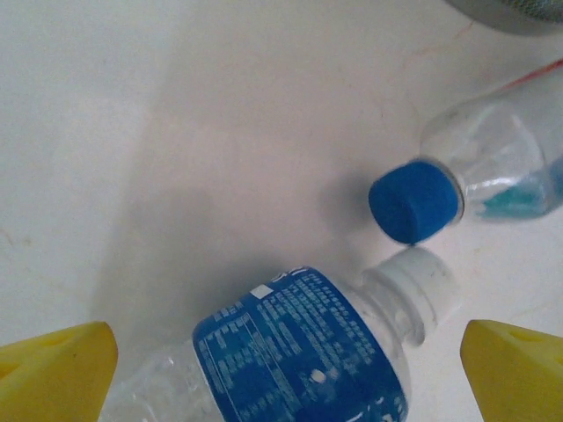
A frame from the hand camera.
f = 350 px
Which side of the frame, left or right, holds the bottle located at (487, 164)? -> Right
To tow the blue cap located at (413, 201) toward the nearer side edge of the picture, do you pull it left? -> No
Suppose the picture were reflected as in a mirror. Where would the bottle located at (487, 164) sit relative to the gripper, left or right? -> Left
